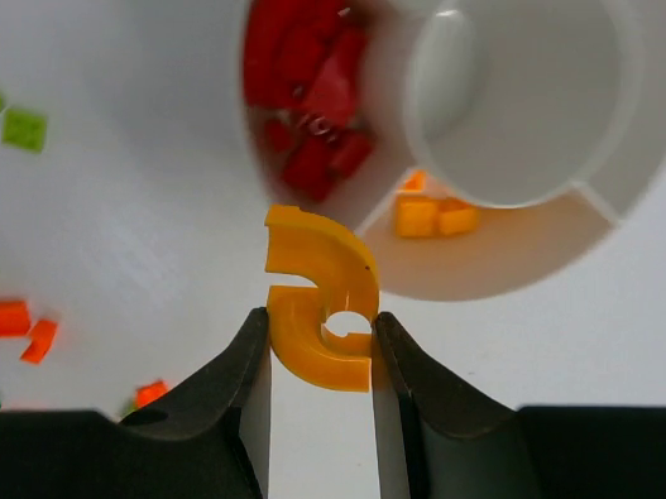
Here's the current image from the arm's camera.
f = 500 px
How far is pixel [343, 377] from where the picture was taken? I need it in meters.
roughly 0.15 meters
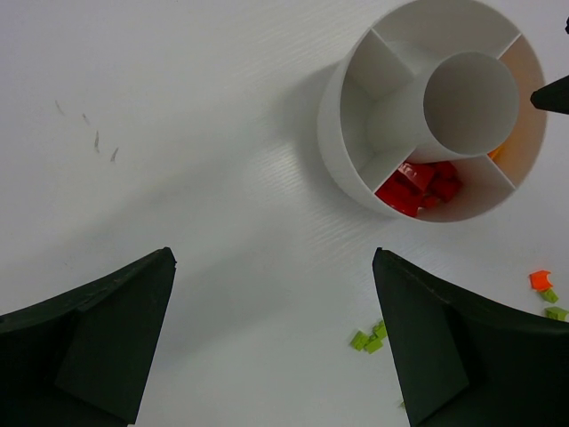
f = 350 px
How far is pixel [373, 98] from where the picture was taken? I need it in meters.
roughly 0.29 meters
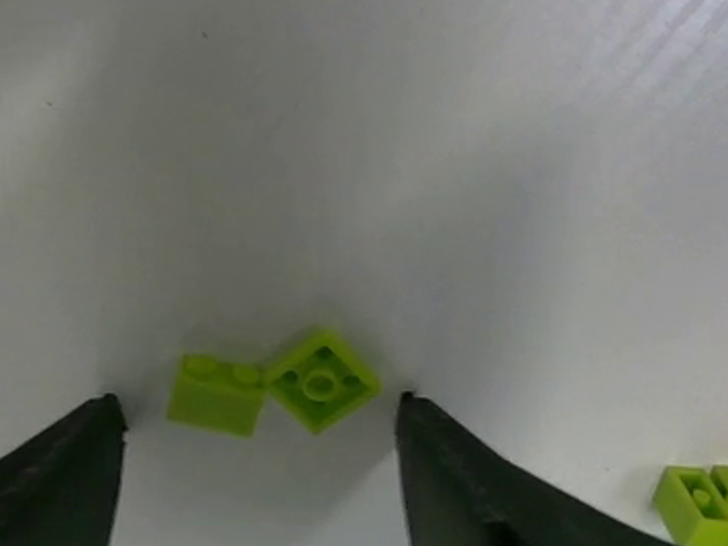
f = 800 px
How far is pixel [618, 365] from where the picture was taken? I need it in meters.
roughly 0.15 meters
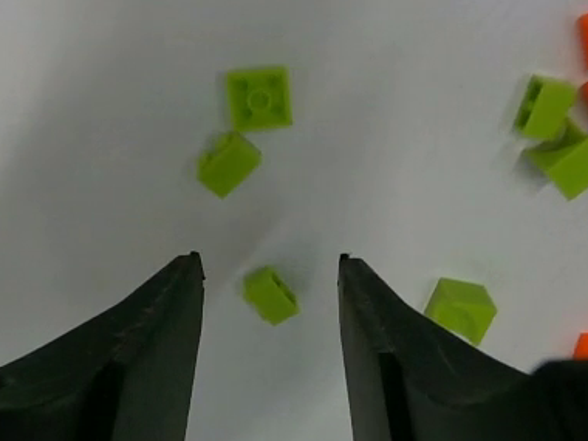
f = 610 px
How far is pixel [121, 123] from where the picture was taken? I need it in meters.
roughly 0.16 meters
